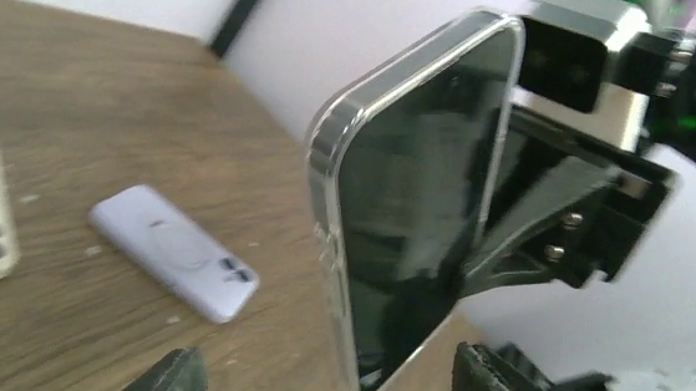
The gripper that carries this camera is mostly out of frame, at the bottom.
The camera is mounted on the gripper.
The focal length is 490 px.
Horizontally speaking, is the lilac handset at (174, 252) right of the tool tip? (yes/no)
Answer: no
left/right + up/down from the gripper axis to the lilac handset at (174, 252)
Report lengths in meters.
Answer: left by 0.135 meters, down by 0.152 meters
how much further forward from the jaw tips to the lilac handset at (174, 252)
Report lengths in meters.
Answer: 0.299 meters
